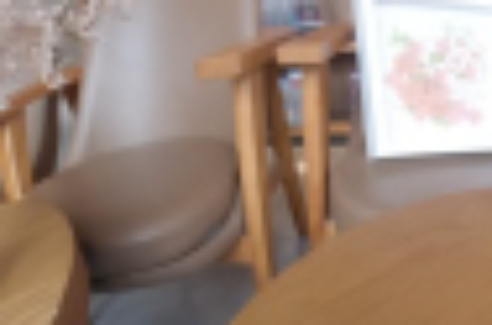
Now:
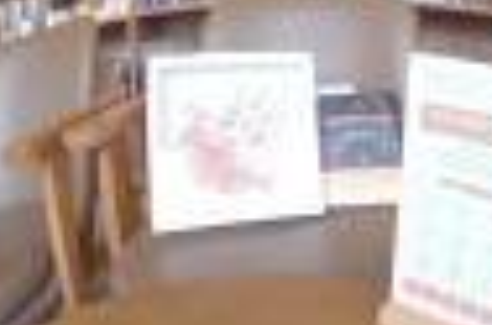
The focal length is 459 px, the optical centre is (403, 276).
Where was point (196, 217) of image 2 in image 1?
[414, 144]
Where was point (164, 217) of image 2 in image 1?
[384, 142]
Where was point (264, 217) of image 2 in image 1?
[478, 148]
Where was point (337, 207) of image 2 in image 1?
out of view
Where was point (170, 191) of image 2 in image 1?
[387, 117]
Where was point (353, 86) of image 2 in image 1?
out of view
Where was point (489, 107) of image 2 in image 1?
out of view
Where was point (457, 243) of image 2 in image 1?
out of view
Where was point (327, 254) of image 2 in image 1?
out of view
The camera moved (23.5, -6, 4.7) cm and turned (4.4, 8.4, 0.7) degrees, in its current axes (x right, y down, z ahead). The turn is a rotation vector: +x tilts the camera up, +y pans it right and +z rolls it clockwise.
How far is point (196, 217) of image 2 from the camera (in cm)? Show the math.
Match in image 1: (414, 144)
Lens distortion: too large to triangulate
Estimated depth ≈ 66.4 cm
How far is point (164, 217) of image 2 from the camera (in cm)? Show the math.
Match in image 1: (384, 142)
Lens distortion: too large to triangulate
Estimated depth ≈ 64.1 cm
